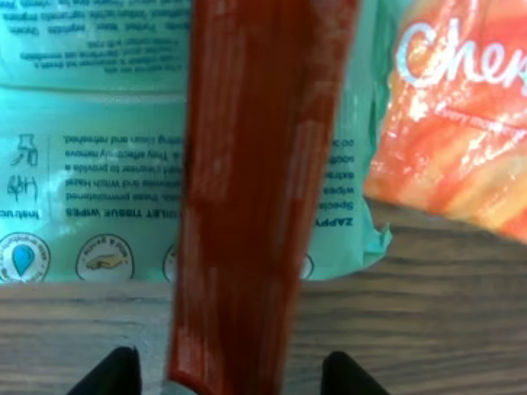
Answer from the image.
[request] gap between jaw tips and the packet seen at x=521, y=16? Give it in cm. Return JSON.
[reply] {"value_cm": 9}
